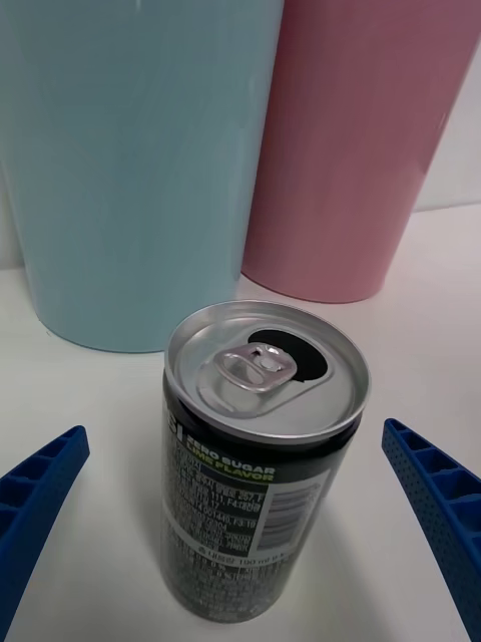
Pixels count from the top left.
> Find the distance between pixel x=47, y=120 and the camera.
It's about 17.5 cm away.
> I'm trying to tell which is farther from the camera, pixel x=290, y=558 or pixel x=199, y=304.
That would be pixel x=199, y=304.
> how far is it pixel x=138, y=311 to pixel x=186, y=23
Best guess: 14.2 cm.
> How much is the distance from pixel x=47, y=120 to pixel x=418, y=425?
About 24.9 cm.
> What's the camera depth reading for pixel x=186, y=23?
About 15.9 cm.
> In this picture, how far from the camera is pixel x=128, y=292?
Approximately 22.5 cm.
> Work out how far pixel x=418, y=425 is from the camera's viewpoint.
Somewhere near 22.8 cm.
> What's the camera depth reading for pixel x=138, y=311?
The camera is 23.3 cm from pixel x=138, y=311.
